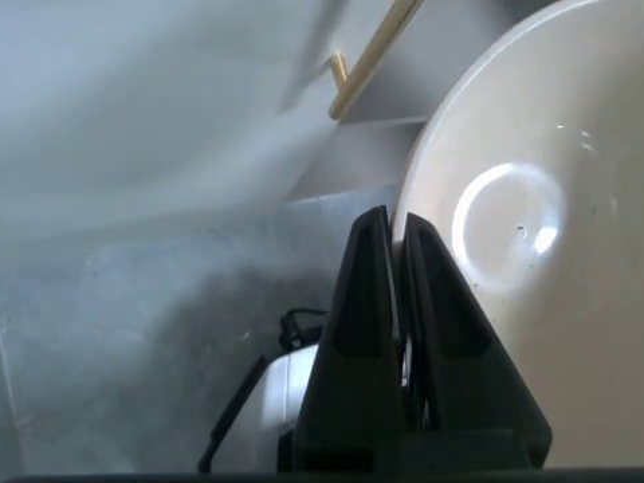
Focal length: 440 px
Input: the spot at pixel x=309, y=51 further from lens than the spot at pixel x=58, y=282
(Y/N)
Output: N
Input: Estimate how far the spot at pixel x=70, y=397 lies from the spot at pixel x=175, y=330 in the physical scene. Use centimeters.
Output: 17.4 cm
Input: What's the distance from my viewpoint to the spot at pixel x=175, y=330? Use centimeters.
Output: 76.5 cm
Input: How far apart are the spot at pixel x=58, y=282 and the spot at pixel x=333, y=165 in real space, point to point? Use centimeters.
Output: 49.4 cm
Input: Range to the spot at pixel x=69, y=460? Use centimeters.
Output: 67.8 cm
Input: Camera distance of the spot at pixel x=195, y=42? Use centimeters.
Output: 24.6 cm
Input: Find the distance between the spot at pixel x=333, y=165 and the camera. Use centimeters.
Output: 82.8 cm
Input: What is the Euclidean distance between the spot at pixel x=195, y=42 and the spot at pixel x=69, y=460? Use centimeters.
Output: 68.6 cm
